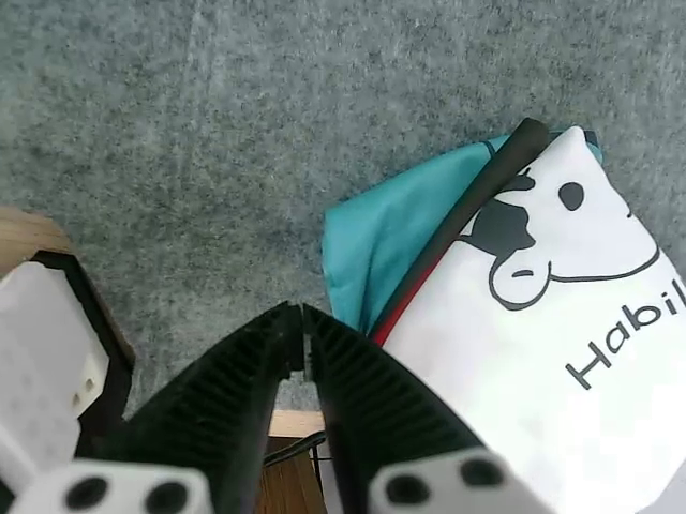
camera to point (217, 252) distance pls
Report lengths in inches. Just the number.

8.5

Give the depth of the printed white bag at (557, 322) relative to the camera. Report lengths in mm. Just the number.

188

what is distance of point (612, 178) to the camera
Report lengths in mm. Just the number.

245

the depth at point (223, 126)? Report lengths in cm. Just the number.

19.9

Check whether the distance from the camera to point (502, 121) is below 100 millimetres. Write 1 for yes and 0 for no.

0

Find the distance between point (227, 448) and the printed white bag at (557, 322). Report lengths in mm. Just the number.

146

